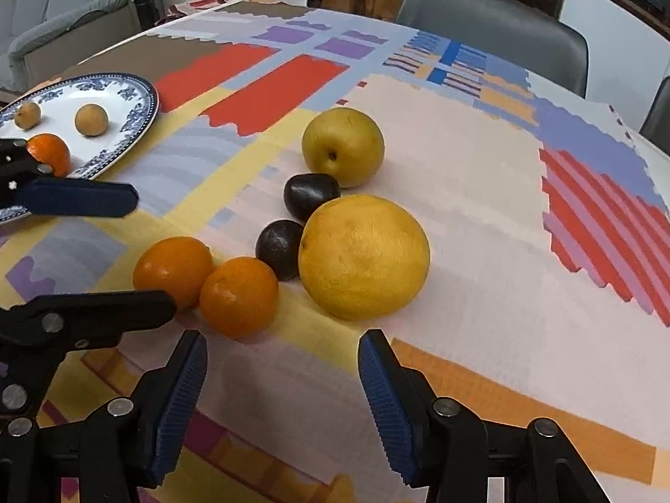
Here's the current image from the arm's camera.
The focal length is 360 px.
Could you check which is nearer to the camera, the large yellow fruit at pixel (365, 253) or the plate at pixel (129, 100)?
large yellow fruit
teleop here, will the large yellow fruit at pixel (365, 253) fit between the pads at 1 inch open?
No
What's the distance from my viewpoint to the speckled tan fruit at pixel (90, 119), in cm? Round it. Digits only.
24
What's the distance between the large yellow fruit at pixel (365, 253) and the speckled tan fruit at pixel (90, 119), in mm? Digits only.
231
